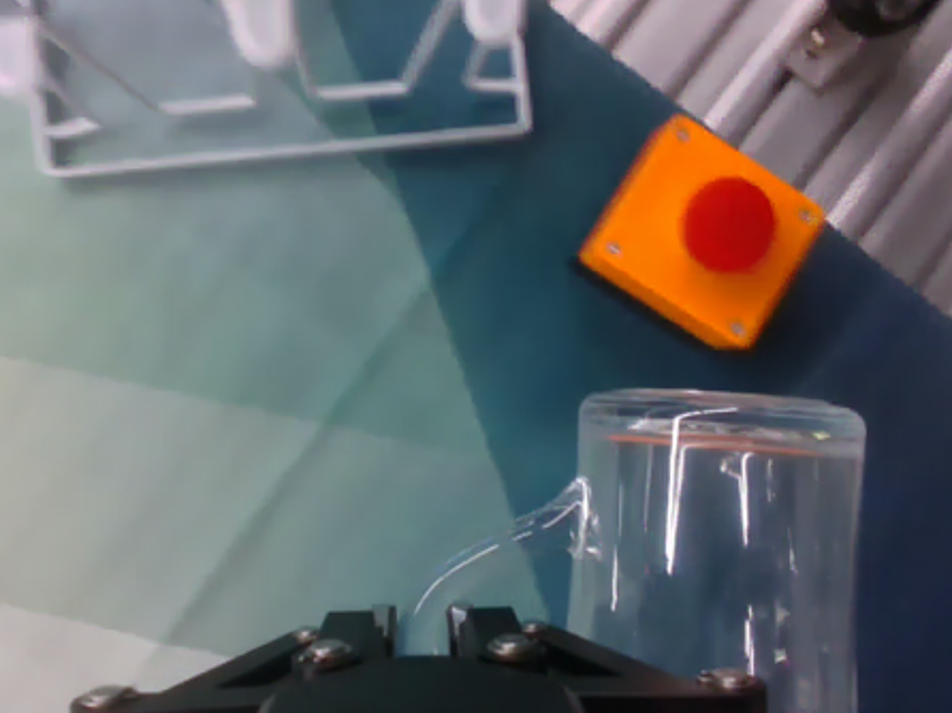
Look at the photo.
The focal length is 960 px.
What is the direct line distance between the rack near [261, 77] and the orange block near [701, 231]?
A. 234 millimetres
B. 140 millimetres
A. 234 millimetres

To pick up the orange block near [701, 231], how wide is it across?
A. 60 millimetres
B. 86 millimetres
B. 86 millimetres

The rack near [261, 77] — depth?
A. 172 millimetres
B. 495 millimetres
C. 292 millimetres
B. 495 millimetres

